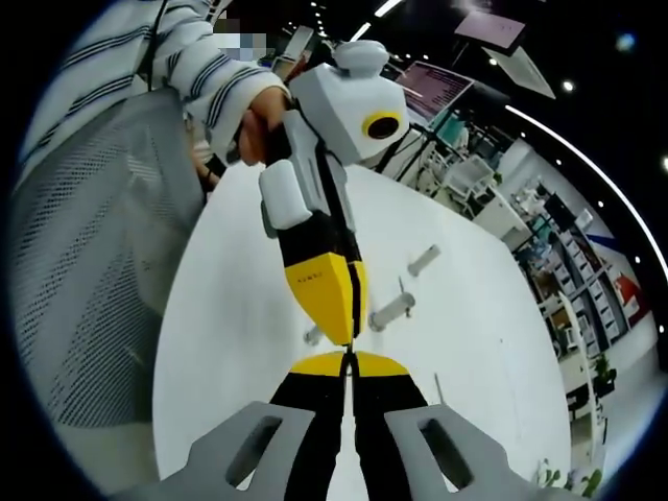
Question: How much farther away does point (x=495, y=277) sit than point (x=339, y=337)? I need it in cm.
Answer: It's 46.2 centimetres farther away.

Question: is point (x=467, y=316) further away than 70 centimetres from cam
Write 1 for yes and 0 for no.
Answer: 0

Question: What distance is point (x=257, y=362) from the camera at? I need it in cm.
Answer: 17.6 centimetres, roughly.

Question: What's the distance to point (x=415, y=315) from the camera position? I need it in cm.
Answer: The camera is 31.0 centimetres from point (x=415, y=315).

